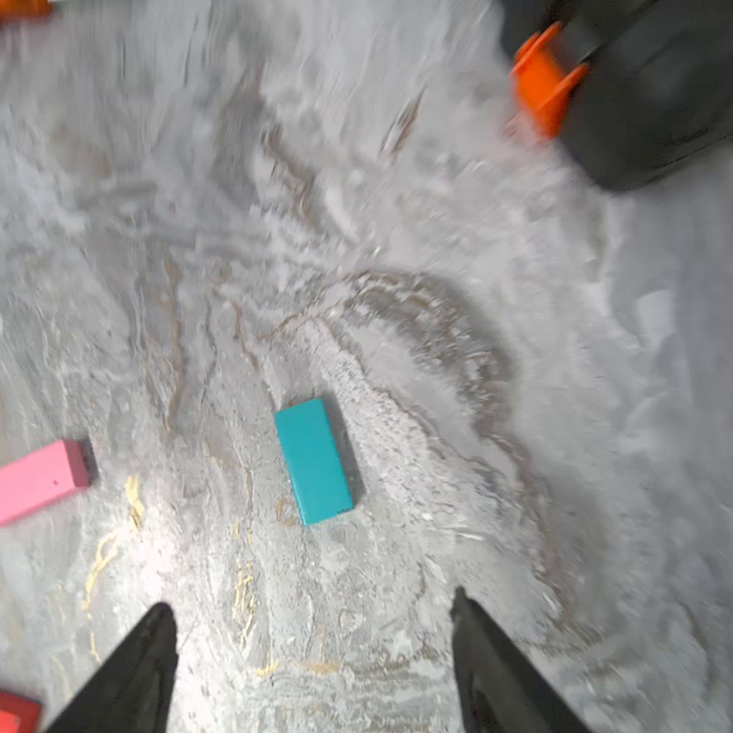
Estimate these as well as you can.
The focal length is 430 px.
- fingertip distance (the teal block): 14.0 centimetres
